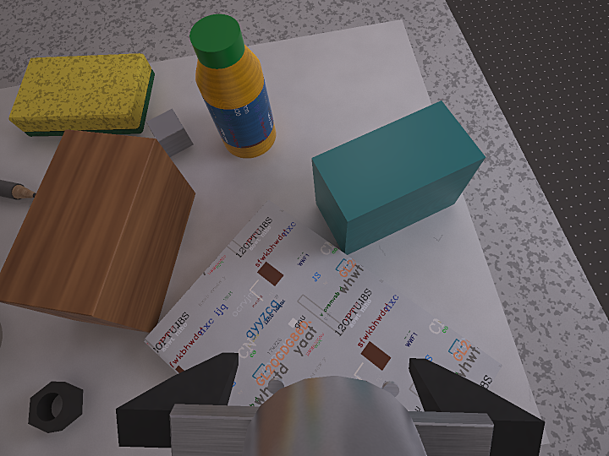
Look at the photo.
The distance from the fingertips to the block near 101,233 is 5.5 inches.
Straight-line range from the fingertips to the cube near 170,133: 8.5 inches.
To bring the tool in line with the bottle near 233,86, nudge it left.
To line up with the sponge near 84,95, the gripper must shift left.
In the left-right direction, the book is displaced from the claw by 0.3 inches left.
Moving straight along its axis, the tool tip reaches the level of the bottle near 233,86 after 4.1 inches.
